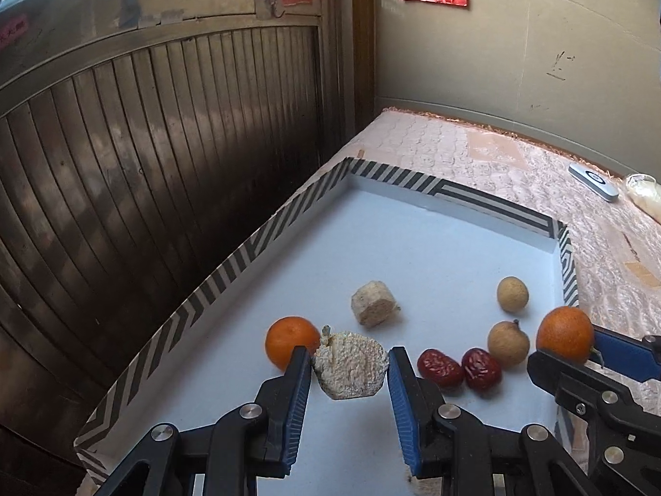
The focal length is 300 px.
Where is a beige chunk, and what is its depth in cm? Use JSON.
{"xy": [350, 363], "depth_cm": 11.4}
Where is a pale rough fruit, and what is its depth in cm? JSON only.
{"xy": [511, 291], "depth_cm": 18.0}
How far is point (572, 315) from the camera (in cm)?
10.7
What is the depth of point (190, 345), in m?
0.17
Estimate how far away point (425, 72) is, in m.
0.59
